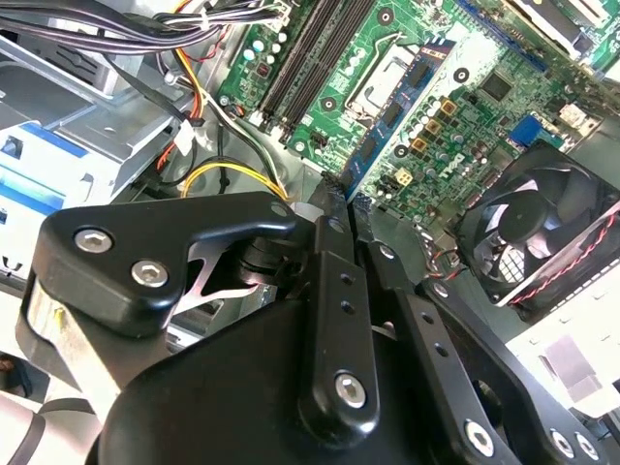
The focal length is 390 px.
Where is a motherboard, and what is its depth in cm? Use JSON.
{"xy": [356, 58], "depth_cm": 28.5}
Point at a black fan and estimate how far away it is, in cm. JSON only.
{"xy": [545, 199], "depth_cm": 24.3}
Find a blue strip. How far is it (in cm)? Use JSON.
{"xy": [35, 130], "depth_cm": 17.2}
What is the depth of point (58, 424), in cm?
37.3
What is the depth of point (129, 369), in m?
0.07
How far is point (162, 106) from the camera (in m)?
0.24
